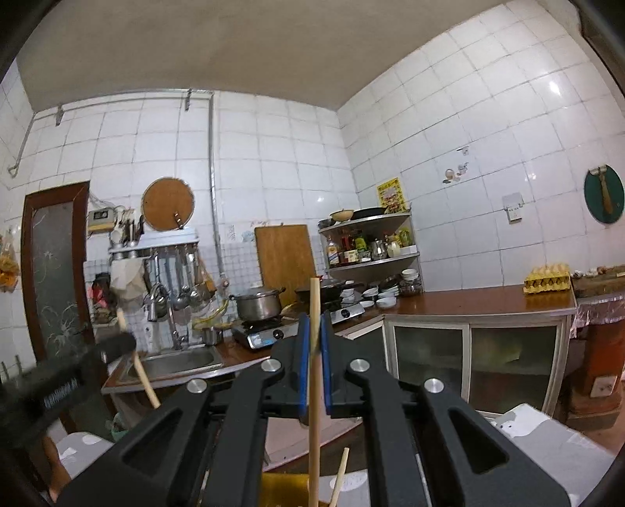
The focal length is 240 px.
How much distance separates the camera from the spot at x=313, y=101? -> Close to 210.5 cm.
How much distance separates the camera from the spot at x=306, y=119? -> Close to 207.6 cm.
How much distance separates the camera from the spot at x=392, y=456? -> Close to 3.8 cm.
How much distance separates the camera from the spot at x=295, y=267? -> Close to 175.9 cm.
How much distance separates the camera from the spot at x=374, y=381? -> Close to 6.6 cm.
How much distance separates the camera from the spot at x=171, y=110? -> Close to 137.8 cm.
